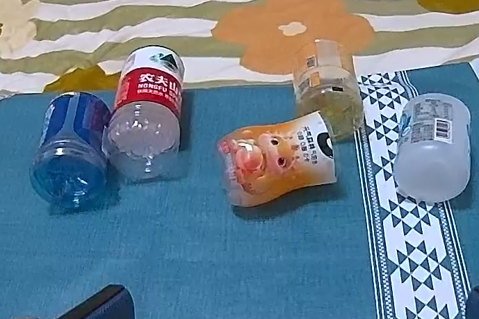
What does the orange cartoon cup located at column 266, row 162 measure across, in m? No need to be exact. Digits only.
0.05
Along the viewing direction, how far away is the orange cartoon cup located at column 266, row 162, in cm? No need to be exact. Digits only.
37
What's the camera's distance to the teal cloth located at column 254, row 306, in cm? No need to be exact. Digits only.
35
